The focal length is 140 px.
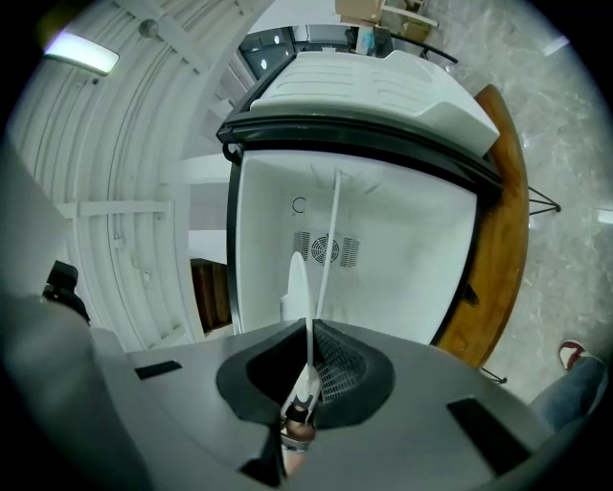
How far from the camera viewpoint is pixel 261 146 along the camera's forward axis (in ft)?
0.888

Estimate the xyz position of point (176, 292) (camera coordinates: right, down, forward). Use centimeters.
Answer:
(-224.4, 79.0, 191.4)

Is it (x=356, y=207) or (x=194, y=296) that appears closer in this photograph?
(x=356, y=207)

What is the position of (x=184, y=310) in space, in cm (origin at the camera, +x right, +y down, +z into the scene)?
(-214.5, 110.2, 194.5)

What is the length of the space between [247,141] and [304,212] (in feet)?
0.960

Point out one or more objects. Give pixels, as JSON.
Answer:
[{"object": "plate", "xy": [299, 278]}, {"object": "shelf", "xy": [330, 230]}]

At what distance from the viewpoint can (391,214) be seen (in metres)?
0.465

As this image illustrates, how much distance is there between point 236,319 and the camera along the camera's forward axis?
1.238 ft

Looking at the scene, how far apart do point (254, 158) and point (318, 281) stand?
446 millimetres

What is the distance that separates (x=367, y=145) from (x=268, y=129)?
0.186 metres

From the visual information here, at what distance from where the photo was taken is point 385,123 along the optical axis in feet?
0.602

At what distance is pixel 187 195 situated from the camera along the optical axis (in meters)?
1.763

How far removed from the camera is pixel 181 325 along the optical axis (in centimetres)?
188.9

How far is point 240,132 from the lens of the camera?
22.2 centimetres

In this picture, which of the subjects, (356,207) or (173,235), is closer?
(356,207)

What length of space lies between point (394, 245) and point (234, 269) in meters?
0.522

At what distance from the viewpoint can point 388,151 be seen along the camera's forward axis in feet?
0.755

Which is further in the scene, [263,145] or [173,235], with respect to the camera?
[173,235]
